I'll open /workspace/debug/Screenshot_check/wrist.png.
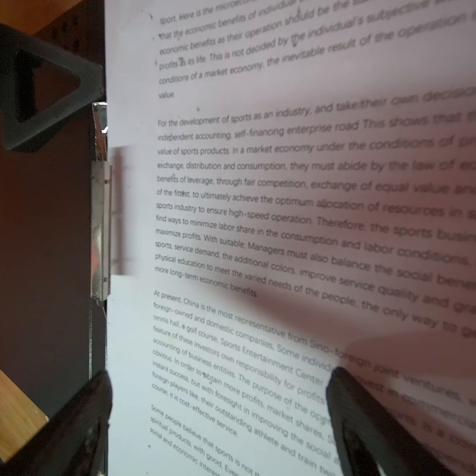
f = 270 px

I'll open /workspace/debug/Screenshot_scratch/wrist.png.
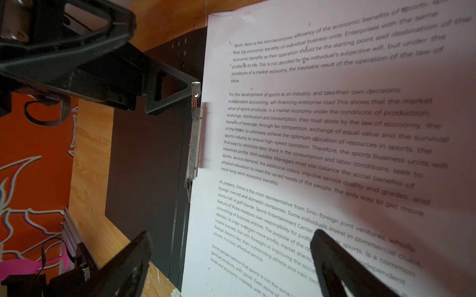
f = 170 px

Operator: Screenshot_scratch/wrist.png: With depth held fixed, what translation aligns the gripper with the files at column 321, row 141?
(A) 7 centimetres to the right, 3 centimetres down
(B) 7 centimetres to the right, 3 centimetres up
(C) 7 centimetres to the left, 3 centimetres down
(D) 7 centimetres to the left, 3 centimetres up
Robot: (B)
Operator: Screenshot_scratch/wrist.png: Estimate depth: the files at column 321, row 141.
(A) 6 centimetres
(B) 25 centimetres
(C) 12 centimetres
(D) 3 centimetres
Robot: (C)
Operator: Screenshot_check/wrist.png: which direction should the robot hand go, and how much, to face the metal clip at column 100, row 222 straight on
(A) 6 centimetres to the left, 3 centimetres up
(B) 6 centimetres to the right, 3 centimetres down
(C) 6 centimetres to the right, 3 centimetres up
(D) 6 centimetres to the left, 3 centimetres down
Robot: (A)
